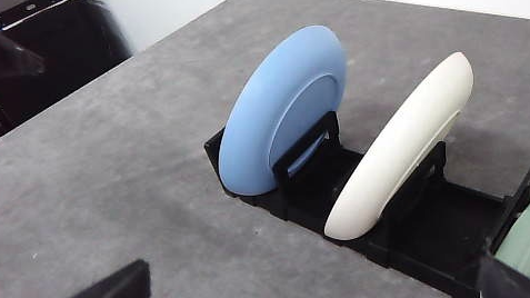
Query: Does moving the white plate at (428, 113) to the image centre require decreasing its x-coordinate?
1: yes
2: no
Result: 1
Query: Which half of the picture (right or left) would you mask so that the white plate at (428, 113) disappears?
1: right
2: left
Result: 1
